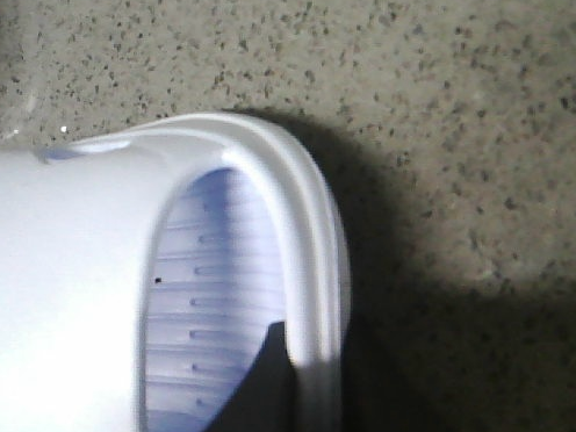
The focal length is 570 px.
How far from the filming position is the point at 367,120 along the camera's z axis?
138 mm

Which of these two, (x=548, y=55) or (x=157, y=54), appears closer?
(x=548, y=55)

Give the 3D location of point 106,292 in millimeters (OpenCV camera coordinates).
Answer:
(-37, 15, 118)

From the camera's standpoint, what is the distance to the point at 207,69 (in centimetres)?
17.3

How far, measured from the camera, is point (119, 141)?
0.147m

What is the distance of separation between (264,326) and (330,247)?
4.3 cm

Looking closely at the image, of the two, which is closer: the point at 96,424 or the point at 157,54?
the point at 96,424

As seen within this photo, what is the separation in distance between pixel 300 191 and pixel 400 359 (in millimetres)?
47

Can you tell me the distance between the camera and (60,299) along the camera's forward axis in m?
0.121

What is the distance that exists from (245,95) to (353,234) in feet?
0.177

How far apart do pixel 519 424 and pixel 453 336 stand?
2.1cm

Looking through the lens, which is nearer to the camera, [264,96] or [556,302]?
[556,302]

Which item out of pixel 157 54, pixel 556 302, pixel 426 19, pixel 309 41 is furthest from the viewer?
pixel 157 54

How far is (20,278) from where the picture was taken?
0.415ft

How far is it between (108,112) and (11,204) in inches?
2.89

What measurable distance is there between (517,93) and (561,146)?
0.015 meters

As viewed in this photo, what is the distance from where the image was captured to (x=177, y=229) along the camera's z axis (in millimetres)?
150

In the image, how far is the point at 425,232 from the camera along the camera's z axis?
0.127 meters

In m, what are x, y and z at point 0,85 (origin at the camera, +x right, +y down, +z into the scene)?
(-0.120, -0.055, 0.247)

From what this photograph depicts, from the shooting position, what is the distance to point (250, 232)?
141 mm

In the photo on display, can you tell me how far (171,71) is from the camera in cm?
18.3

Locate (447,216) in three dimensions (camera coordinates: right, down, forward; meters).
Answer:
(0.035, 0.000, 0.124)

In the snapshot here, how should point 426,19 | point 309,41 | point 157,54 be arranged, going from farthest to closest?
point 157,54 > point 309,41 > point 426,19
